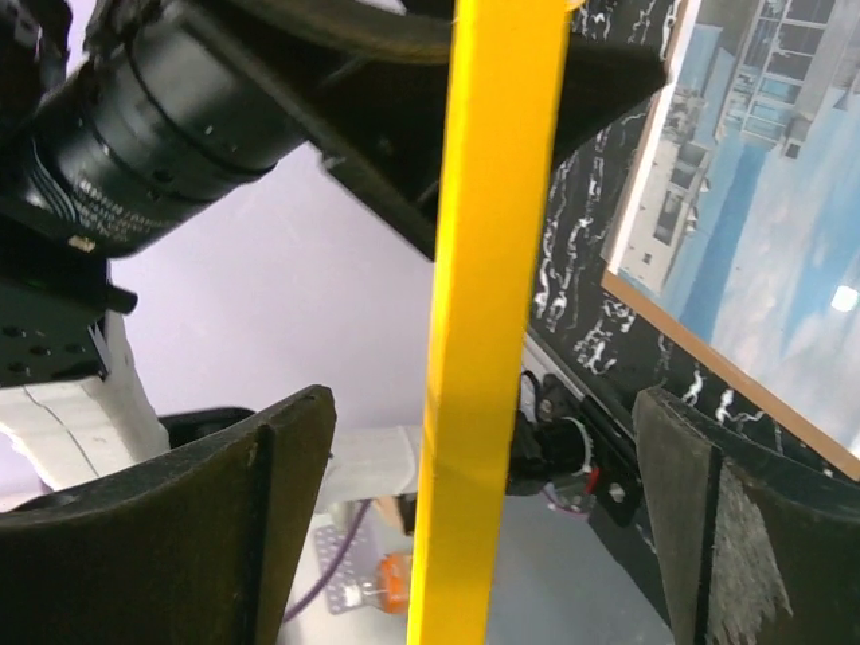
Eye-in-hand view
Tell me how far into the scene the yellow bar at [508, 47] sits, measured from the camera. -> 89 mm
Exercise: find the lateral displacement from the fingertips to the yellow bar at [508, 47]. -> right 7 mm
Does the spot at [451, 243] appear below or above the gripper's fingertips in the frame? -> above
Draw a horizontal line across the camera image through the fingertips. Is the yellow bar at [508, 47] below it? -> no
